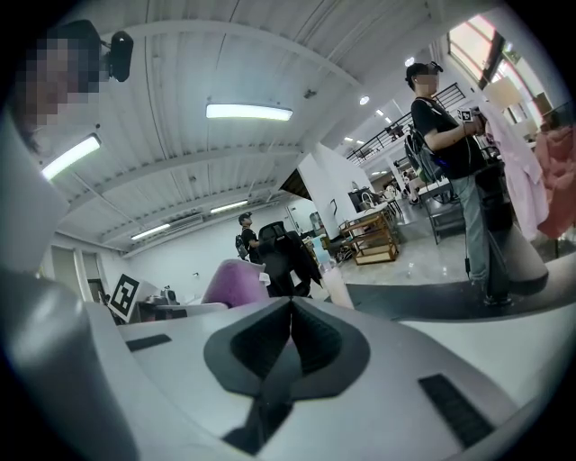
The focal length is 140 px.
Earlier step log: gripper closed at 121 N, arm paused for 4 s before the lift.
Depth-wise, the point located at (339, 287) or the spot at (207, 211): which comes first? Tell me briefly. The point located at (339, 287), I think.
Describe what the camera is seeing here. A fisheye view past dark gripper jaws shows a bright white room with an arched ceiling, strip lights, a few people in dark shirts and caps or headgear, and assorted furniture and clothes.
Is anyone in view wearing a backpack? Yes, the person standing on the right has a backpack on.
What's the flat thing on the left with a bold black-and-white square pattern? It looks like a printed fiducial marker.
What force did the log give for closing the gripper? The gripper closed at 121 N.
